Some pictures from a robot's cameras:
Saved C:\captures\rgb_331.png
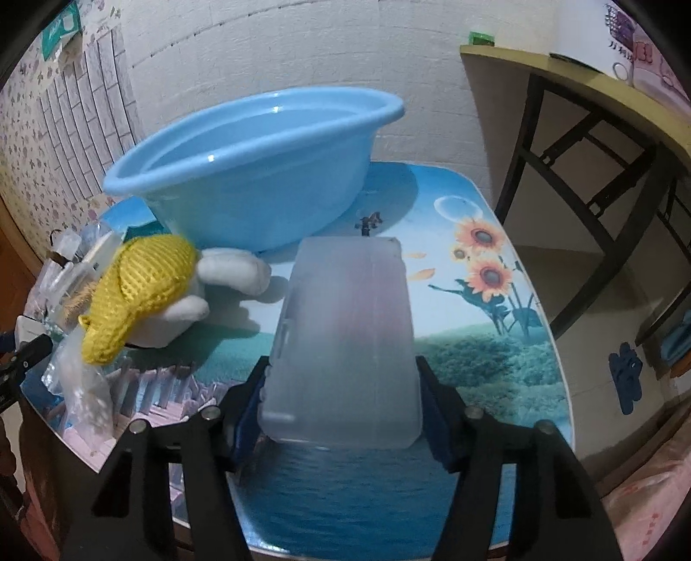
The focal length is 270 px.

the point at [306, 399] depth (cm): 9
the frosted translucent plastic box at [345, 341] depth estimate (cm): 11
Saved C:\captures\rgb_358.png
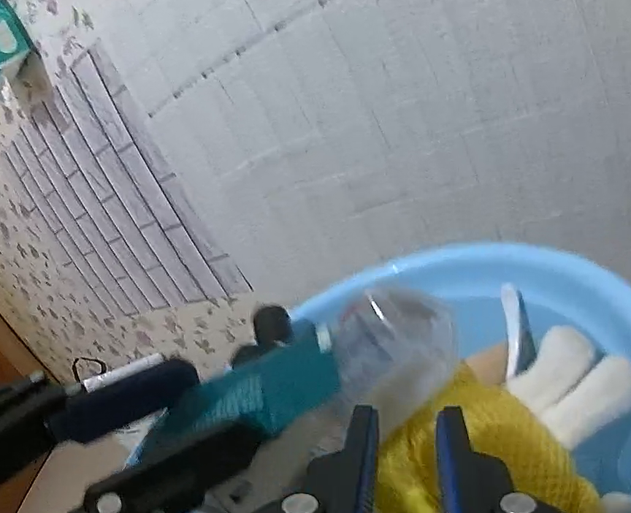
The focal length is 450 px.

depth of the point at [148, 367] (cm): 15
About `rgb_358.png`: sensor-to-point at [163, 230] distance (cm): 91
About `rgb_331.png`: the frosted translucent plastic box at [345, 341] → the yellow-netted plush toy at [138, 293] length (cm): 10
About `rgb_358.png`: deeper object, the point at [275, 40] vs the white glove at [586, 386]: point at [275, 40]
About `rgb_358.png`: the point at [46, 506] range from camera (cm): 153
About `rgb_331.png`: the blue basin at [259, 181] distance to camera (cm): 13
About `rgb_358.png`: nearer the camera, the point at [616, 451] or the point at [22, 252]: point at [616, 451]
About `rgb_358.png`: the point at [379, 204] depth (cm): 68
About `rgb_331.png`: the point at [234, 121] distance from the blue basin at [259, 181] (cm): 21
